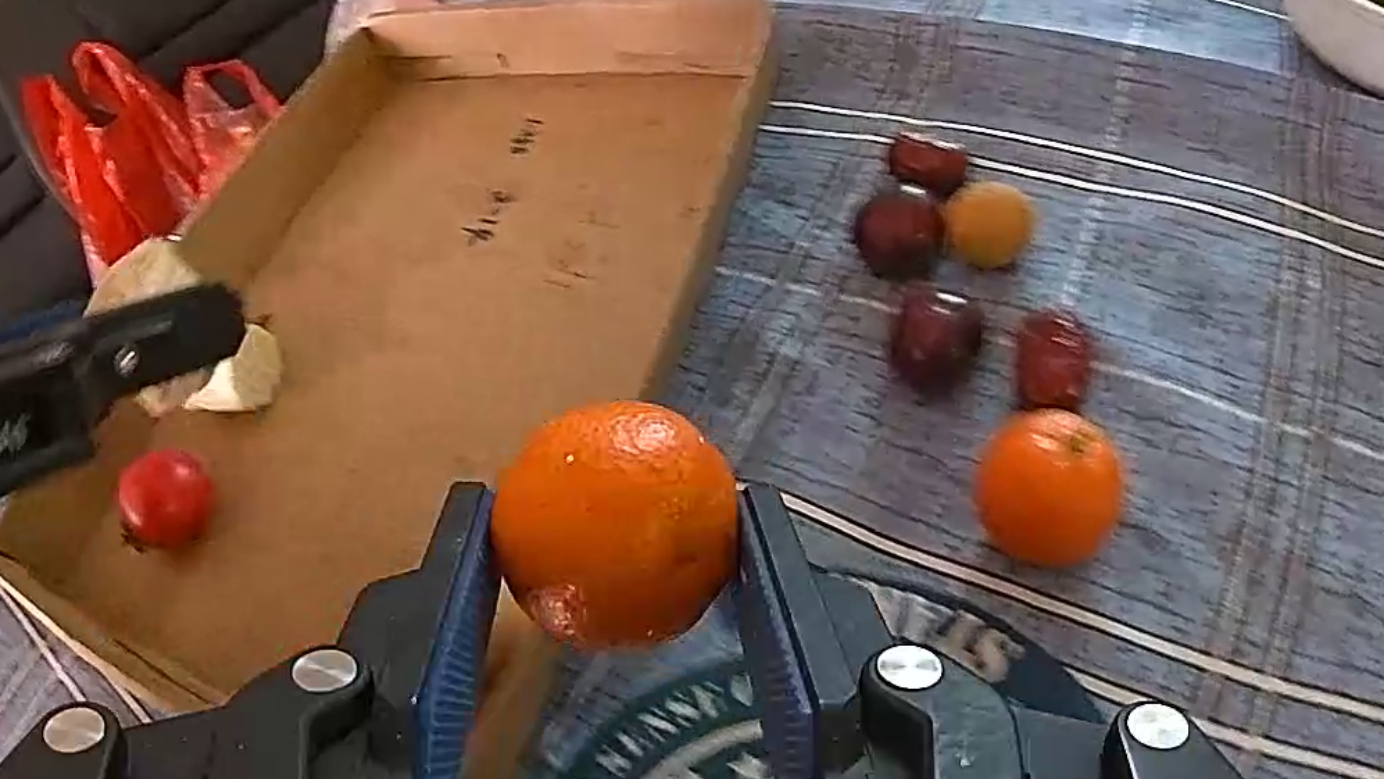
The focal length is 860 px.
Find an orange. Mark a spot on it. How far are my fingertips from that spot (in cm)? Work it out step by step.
Where the fingertips would meet: at (614, 524), depth ≈ 12.9 cm
Orange: at (612, 507), depth ≈ 10.3 cm
Ahead = object depth - fingertip depth = 10.3 - 12.9 = -2.6 cm
Right of the fingertips ≈ 0.0 cm
Down from the fingertips ≈ -0.9 cm
Straight-line distance = √(ahead² + right² + down²) = √((-2.6)² + 0.0² + (-0.9)²) = 2.8 cm
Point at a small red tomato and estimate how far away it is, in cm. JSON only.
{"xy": [165, 495], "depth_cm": 24.0}
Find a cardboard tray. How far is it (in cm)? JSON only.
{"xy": [474, 231], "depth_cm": 31.4}
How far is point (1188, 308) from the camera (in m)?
0.205
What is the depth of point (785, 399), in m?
0.231
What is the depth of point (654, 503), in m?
0.104
